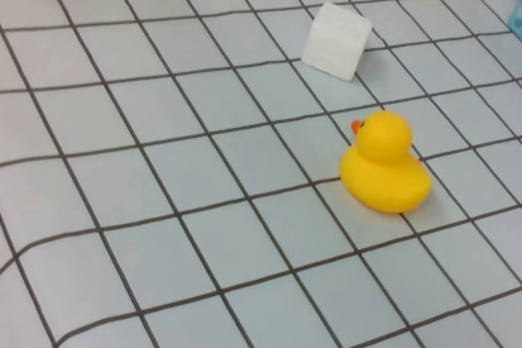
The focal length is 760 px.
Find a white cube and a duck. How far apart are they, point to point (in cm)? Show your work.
White cube: pixel (336, 41), depth ≈ 46.2 cm
Duck: pixel (384, 163), depth ≈ 40.1 cm
Gap in the image plane ≈ 8.3 cm
Depth gap = 46.2 - 40.1 = 6.1 cm
Distance = sqrt(gap in the image plane^2 + depth gap^2) = sqrt(8.3^2 + 6.1^2) = 10.3 cm
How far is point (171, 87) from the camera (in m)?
0.43
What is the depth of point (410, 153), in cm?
41.5
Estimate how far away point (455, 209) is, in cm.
43.0
